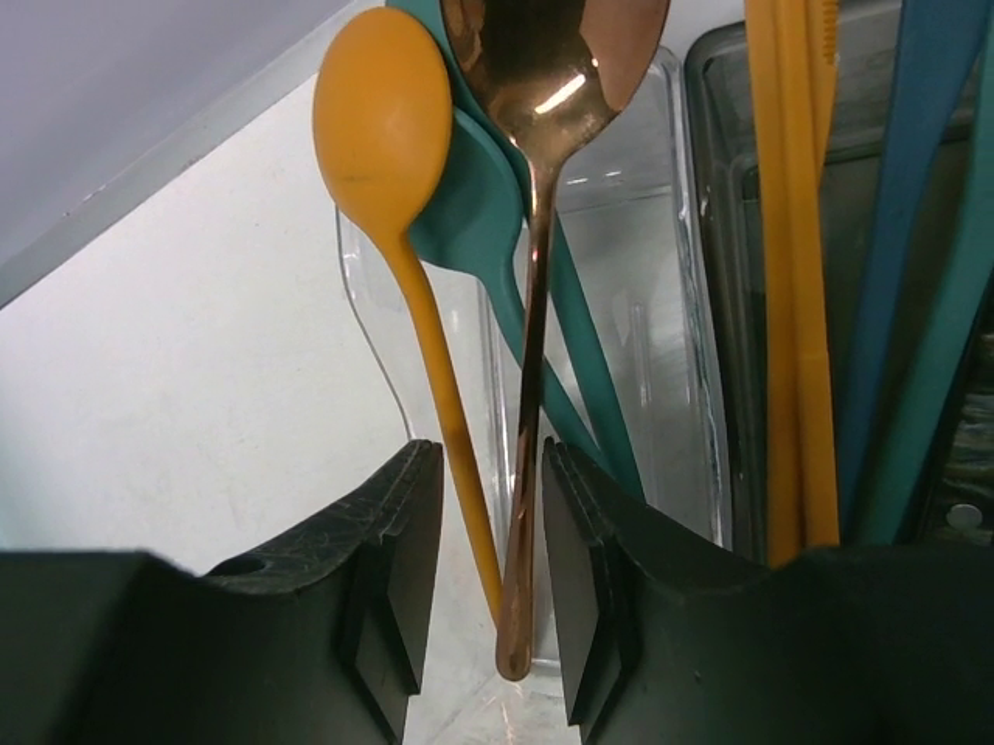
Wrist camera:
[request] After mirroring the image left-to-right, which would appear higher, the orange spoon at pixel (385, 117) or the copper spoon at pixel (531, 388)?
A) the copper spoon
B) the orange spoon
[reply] B
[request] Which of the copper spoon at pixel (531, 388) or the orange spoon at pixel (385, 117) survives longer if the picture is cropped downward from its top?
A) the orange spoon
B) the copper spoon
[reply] B
